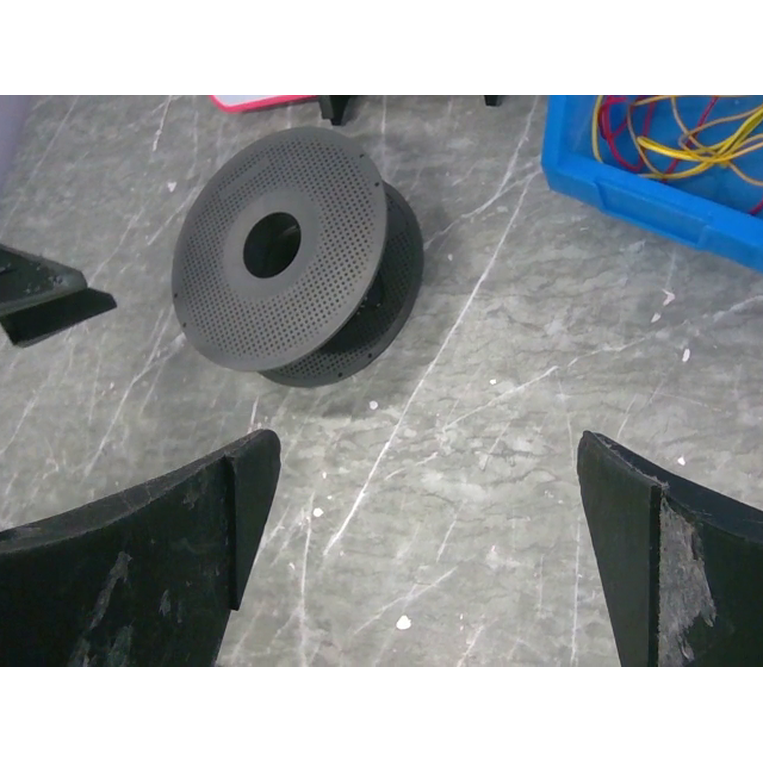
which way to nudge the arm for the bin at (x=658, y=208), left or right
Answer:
right
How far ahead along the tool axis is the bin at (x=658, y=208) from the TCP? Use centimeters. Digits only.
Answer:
19.3
